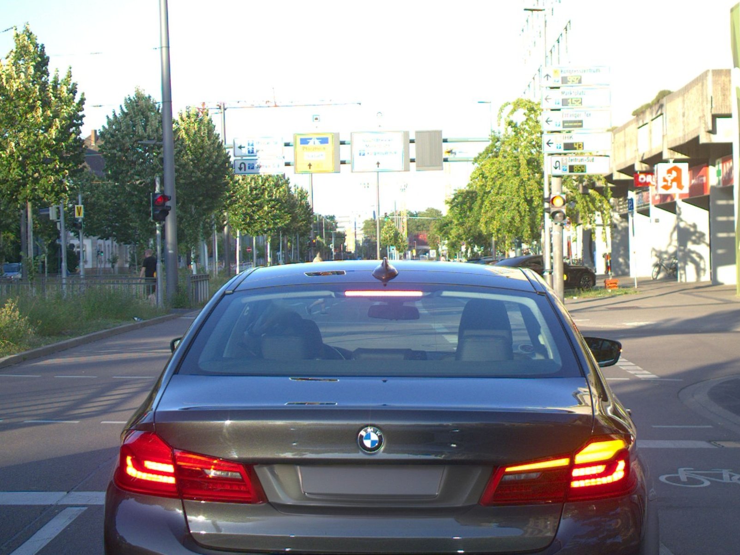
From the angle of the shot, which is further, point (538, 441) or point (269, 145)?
point (269, 145)

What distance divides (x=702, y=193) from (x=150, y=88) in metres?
21.4

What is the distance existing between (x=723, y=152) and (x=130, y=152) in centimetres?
2043

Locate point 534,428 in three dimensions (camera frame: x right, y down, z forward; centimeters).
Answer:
(47, 43, 450)

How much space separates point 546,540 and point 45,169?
31073mm

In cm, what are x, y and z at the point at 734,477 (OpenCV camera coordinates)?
(250, 136, 1086)

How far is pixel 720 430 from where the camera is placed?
45.1 feet

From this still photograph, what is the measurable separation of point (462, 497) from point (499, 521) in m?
0.12

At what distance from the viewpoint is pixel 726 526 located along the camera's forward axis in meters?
9.00

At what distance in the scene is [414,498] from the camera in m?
4.62

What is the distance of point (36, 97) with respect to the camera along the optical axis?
113ft

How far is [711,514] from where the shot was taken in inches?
368

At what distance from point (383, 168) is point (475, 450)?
2785 inches

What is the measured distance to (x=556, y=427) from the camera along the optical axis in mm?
4655

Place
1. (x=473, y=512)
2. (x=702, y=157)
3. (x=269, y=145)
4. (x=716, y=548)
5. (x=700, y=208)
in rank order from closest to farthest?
(x=473, y=512) < (x=716, y=548) < (x=702, y=157) < (x=700, y=208) < (x=269, y=145)

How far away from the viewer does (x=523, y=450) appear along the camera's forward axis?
4509mm

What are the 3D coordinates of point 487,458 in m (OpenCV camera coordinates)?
(0.33, 0.51, 4.54)

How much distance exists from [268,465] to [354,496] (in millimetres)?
272

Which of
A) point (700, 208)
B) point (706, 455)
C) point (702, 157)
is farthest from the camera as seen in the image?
point (700, 208)

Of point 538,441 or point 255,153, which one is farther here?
point 255,153

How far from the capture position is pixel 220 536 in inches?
181

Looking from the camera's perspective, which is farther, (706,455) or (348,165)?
(348,165)

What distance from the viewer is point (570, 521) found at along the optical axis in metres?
4.56
